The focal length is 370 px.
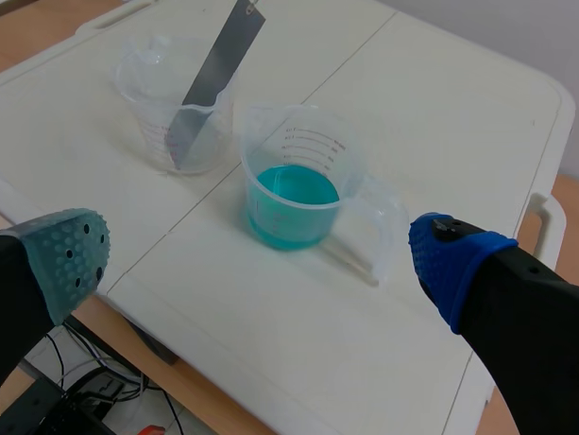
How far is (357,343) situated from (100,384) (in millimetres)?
350

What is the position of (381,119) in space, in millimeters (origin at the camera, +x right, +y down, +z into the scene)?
(106, -113, 424)

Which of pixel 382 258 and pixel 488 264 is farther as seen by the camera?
pixel 382 258

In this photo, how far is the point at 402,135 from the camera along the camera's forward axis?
1.361 feet

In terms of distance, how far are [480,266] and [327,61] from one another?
43.8 centimetres

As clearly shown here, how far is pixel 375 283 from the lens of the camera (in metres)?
0.318

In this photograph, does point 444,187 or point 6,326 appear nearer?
point 6,326

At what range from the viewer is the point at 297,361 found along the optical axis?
0.279 metres

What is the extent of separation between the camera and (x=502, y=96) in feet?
1.536

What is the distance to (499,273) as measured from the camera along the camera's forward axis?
0.079m

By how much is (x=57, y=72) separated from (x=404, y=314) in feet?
1.429

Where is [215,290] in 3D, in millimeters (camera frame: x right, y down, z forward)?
(-59, 59, 299)

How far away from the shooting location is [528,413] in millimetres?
72

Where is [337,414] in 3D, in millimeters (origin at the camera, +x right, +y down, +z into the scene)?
(35, 141, 263)

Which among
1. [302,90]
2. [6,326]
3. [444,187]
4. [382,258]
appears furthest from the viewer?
[302,90]

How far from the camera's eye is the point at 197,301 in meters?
0.293

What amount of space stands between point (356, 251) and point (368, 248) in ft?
0.041

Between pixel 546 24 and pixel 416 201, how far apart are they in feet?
1.452

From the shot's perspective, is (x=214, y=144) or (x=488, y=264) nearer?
(x=488, y=264)

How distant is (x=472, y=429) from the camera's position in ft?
0.875

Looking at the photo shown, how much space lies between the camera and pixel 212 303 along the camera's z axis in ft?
0.962

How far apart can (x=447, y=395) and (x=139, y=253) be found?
0.269 m

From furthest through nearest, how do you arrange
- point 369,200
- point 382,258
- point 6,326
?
point 382,258 > point 369,200 > point 6,326
